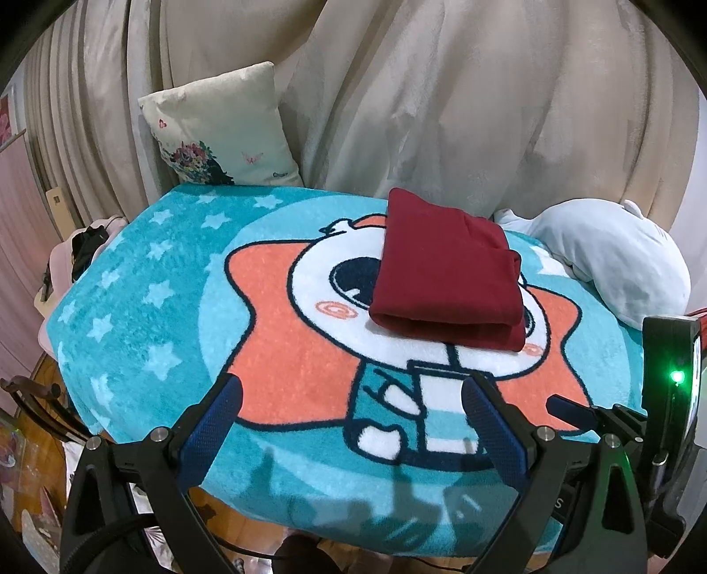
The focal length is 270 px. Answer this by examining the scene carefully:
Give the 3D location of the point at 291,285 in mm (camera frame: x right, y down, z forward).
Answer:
(-78, -15, 344)

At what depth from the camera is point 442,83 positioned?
33.3 centimetres

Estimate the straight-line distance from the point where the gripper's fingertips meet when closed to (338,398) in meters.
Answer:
0.135

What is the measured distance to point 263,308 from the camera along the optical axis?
0.317 meters

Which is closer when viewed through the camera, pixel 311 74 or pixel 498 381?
pixel 498 381

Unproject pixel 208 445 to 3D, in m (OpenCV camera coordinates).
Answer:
(-0.051, 0.053, 0.076)

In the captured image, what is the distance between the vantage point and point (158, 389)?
23.3cm

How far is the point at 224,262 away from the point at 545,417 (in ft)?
1.542

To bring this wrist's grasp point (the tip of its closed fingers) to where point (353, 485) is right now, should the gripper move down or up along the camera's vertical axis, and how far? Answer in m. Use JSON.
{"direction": "down", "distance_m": 0.127}

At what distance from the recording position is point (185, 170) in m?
0.479

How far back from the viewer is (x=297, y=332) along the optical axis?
0.296m

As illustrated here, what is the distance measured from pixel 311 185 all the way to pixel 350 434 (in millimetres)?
523

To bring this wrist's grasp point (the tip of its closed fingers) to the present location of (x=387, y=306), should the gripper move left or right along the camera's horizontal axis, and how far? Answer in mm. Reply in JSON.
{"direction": "right", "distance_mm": 36}

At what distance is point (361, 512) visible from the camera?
17.6 cm

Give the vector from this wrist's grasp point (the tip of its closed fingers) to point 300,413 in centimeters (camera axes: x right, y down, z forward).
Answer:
(-4.9, 7.4, 10.5)

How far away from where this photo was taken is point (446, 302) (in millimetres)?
266

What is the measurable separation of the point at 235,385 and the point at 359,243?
330mm

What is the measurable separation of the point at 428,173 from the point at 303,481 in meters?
0.531

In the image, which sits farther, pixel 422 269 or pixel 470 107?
pixel 470 107

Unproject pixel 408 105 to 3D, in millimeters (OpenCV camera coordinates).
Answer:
(99, -344, 390)

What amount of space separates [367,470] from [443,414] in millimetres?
93

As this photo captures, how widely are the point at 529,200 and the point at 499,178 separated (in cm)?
9.6

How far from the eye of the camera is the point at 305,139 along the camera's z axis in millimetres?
491

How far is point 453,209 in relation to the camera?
390 mm

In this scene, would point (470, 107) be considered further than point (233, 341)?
Yes

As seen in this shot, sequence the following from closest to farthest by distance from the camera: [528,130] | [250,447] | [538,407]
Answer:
[250,447]
[538,407]
[528,130]

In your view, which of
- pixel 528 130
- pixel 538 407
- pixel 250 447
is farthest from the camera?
pixel 528 130
